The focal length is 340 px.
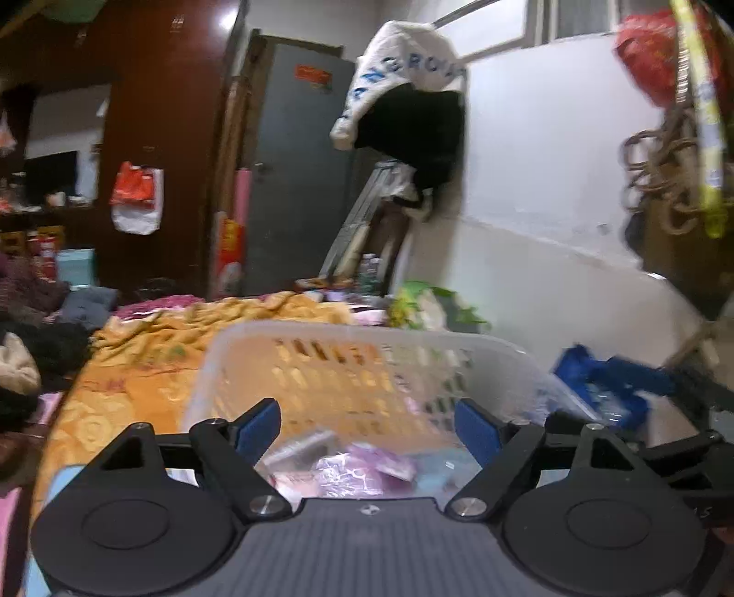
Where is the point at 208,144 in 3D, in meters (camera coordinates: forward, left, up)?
(1.750, 0.991, 1.132)

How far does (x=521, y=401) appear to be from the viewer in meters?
0.296

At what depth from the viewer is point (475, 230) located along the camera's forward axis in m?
1.126

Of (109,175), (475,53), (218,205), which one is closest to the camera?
(475,53)

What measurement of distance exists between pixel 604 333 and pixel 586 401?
192 mm

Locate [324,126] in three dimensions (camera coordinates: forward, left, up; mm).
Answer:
(2214, 313, 1480)

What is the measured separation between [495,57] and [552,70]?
32.4 cm

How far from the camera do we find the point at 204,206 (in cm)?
197.4

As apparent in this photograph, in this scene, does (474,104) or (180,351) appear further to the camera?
(474,104)

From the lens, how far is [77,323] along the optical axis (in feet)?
2.663

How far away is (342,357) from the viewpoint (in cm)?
30.3

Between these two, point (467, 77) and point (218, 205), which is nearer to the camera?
point (467, 77)

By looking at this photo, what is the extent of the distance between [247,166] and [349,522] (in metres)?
2.607

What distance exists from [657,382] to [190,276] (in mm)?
2398

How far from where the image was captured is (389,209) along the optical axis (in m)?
1.659

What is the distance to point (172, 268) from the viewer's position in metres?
1.984

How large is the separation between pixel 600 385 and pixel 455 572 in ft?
2.543

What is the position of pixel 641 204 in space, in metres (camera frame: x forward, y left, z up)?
(0.397, -0.450, 0.199)

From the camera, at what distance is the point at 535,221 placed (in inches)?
34.08

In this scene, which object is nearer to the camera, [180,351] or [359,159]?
[180,351]

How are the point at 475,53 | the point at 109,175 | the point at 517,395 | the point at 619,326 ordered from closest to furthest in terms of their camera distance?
the point at 517,395 < the point at 619,326 < the point at 475,53 < the point at 109,175

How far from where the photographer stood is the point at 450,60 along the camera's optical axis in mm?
1040

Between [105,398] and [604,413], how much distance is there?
3.671ft
